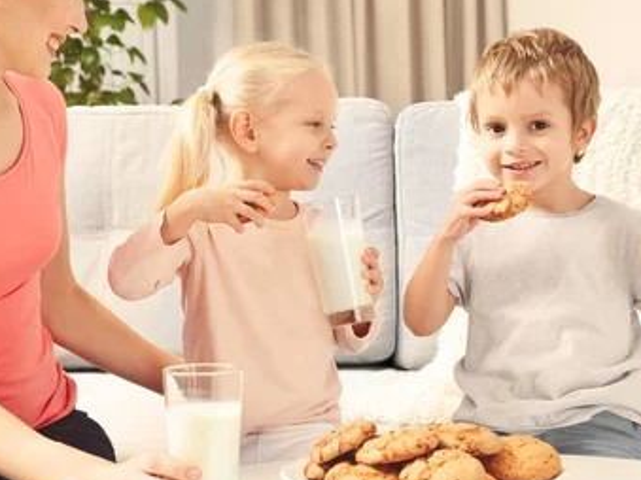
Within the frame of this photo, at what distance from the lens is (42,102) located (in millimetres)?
1874

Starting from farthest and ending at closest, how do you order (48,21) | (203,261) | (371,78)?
(371,78) > (203,261) > (48,21)

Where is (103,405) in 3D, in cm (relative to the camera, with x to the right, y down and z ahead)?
(-37, 28, 236)

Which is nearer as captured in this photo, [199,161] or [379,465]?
[379,465]

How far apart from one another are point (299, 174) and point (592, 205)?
46 centimetres

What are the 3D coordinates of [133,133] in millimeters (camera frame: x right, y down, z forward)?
(-383, -218, 2807)

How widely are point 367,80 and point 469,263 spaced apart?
110 inches

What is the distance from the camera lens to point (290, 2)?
190 inches

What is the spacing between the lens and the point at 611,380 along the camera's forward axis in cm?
206

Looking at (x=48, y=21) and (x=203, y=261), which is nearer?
(x=48, y=21)

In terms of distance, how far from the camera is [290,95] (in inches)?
80.9

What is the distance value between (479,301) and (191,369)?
3.09 ft

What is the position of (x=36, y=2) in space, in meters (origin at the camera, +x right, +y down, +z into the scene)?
(-0.35, -0.29, 1.68)

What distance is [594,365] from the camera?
2.06 meters

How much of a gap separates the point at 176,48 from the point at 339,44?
1.94 ft

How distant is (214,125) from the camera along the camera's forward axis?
2.11 m

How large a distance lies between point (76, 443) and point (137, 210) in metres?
1.09

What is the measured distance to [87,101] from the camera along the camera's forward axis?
14.4 feet

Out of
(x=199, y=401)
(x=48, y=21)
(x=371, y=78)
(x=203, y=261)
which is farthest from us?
(x=371, y=78)

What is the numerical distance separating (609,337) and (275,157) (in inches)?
22.3

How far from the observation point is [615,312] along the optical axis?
2092 mm

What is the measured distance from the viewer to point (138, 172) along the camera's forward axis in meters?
2.80

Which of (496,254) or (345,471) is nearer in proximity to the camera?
(345,471)
